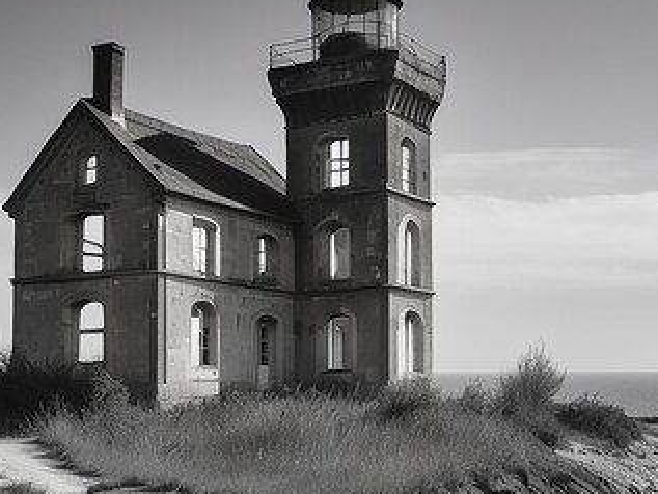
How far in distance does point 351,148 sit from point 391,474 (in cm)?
1504

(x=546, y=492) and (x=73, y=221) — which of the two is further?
(x=73, y=221)

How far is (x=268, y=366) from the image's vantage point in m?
30.1

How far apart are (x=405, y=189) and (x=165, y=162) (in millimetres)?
7197

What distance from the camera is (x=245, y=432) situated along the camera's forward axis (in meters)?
18.8

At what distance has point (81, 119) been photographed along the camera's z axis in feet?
93.0

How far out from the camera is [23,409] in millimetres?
23772

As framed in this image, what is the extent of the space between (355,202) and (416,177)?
90.0 inches

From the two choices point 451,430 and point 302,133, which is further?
point 302,133

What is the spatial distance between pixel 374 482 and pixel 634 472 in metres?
11.7

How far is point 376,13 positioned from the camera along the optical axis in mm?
30681

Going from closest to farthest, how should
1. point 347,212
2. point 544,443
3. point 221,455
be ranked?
point 221,455 < point 544,443 < point 347,212

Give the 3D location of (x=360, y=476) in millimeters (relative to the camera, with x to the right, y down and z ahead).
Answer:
(501, 3699, 16381)

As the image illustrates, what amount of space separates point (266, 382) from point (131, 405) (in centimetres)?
560

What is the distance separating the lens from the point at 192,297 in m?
27.1

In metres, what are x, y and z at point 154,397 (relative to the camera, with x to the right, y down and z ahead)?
(-4.31, 3.73, 25.48)

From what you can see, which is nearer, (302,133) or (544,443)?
(544,443)

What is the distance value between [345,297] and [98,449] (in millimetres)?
12604

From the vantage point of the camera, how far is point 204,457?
58.0ft

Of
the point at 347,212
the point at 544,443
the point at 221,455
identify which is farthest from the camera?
the point at 347,212

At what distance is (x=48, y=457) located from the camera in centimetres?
1857

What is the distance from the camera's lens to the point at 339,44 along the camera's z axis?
3058 centimetres

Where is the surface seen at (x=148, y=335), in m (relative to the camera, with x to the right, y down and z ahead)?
(-4.54, 2.23, 26.04)
